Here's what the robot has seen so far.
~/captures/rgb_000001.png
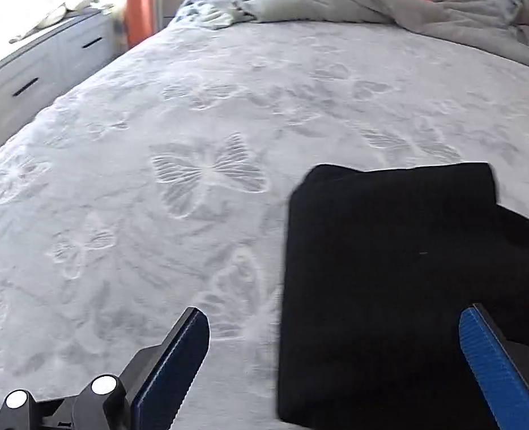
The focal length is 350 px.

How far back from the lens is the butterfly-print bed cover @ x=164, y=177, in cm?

35.6 centimetres

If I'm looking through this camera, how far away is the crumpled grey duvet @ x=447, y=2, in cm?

97.9 centimetres

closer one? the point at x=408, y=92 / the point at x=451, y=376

the point at x=451, y=376

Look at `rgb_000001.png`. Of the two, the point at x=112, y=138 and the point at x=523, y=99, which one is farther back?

the point at x=523, y=99

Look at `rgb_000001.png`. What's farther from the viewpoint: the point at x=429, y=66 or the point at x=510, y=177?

the point at x=429, y=66

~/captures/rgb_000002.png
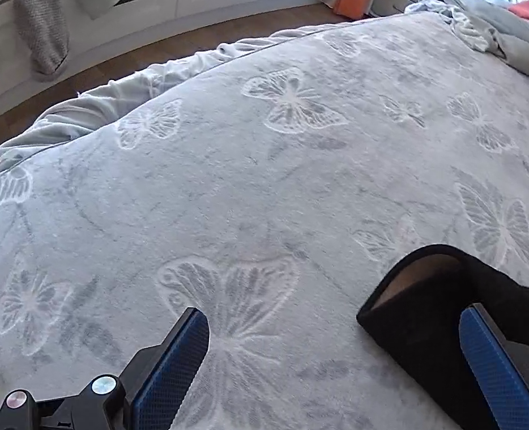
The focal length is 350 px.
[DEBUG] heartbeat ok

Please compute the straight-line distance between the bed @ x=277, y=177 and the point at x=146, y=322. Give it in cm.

15.6 centimetres

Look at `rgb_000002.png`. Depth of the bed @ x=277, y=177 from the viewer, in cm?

29.1 centimetres

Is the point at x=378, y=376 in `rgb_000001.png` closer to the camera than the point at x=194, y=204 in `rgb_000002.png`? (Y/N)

Y

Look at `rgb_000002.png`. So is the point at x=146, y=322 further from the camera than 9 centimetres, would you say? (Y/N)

Y

